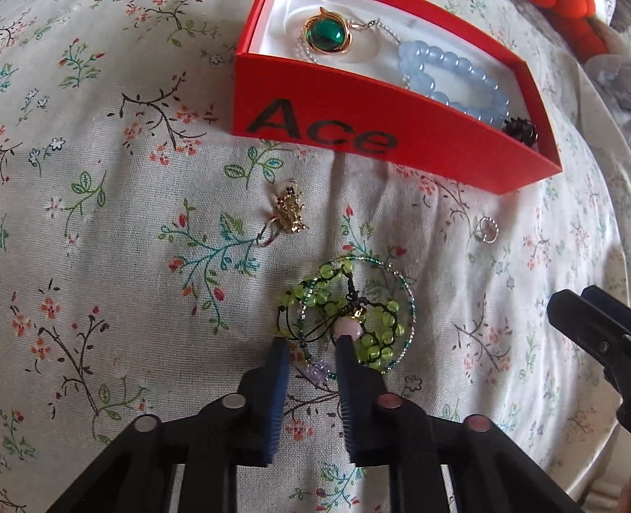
Q: For this image, is point column 189, row 88 less than 85 mm away from the camera?
A: no
Q: Estimate the distance from the camera to point column 429, row 193.
A: Looks like 149 mm.
Q: How far does the camera sit from point column 401, row 356?
A: Roughly 133 mm from the viewpoint.
Q: What's the camera's distance to point column 258, row 480?
A: Point column 258, row 480 sits about 103 mm away.
